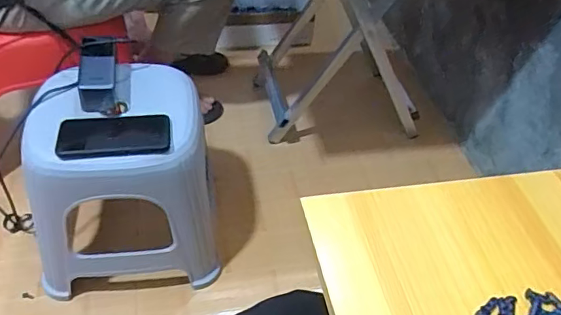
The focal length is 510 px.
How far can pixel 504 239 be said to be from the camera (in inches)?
16.33

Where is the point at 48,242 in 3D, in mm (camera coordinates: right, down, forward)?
(-355, 131, 777)

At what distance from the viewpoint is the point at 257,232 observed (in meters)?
1.020

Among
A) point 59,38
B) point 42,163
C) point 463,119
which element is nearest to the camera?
point 42,163

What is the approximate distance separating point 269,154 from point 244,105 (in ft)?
0.593

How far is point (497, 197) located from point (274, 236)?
613 mm

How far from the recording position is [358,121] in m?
1.347

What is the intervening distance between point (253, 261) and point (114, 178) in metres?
0.346

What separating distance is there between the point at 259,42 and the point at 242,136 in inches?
14.85

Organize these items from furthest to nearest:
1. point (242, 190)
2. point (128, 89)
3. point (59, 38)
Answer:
point (242, 190), point (59, 38), point (128, 89)

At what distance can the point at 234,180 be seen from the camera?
1.117m

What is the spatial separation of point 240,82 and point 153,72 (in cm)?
52.2

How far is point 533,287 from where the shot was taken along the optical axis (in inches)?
15.02

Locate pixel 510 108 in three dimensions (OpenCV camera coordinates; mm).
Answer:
(492, -105, 1081)

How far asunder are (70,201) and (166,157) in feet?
0.515

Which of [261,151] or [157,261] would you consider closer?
[157,261]

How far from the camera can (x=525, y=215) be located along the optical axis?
1.427 feet

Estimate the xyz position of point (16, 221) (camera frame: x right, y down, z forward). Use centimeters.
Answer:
(-50.8, 12.4, 97.4)

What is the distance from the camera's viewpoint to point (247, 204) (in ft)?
3.507

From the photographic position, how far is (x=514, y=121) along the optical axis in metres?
1.073

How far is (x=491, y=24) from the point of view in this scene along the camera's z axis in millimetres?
1137

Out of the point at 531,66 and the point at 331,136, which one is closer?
the point at 531,66

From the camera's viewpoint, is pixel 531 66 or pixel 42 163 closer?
pixel 42 163
